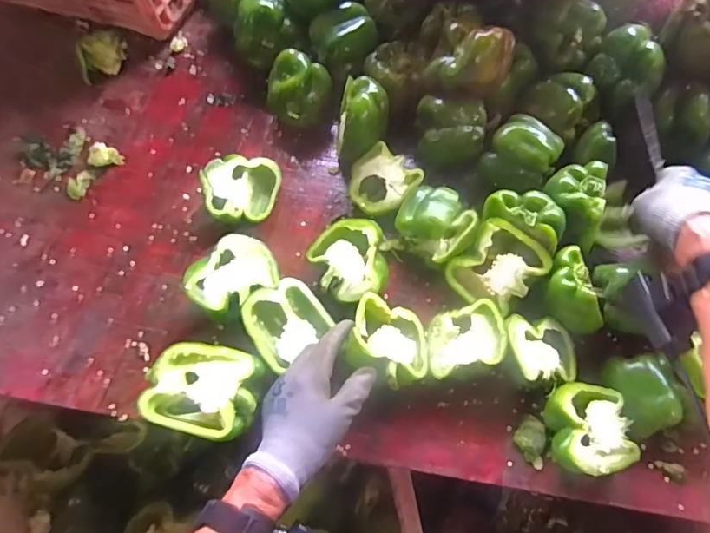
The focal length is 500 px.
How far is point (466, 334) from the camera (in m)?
0.465
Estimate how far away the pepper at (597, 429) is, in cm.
47.5
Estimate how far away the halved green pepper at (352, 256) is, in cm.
53.8
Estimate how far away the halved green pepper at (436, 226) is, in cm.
56.6
